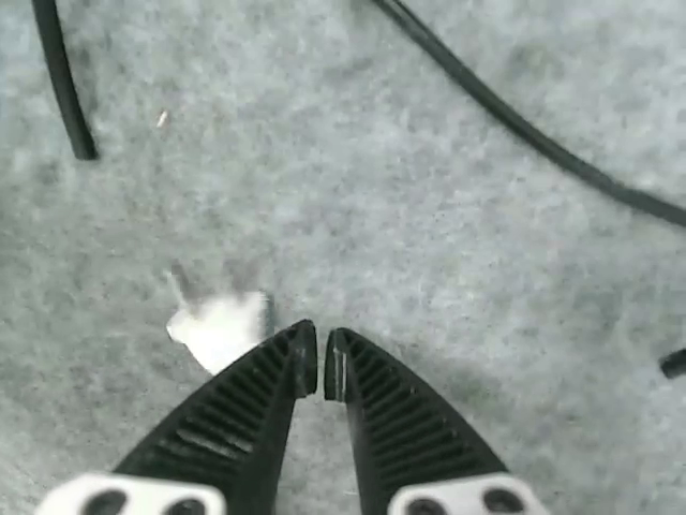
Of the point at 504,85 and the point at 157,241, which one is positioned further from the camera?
the point at 157,241

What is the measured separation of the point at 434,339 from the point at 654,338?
0.055m

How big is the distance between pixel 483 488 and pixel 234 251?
3.30 inches

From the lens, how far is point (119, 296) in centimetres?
14.0

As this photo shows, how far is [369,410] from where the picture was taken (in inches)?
3.91

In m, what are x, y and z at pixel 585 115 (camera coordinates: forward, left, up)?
(0.103, -0.050, 0.030)

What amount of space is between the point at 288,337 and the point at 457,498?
0.182 feet

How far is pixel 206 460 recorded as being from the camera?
8.3cm

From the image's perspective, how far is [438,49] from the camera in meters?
0.102

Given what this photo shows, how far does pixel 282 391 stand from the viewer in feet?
0.342

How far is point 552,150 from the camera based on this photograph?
10.6 centimetres

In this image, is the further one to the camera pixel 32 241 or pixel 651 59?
pixel 32 241

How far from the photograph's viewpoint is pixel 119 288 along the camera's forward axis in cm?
13.9

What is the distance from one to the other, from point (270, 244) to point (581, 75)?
81mm

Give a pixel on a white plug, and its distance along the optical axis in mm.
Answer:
[220,320], 139 mm

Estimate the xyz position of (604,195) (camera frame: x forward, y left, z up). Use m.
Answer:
(0.110, -0.057, 0.014)

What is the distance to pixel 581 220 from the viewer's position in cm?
11.3

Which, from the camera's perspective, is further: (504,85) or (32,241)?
(32,241)
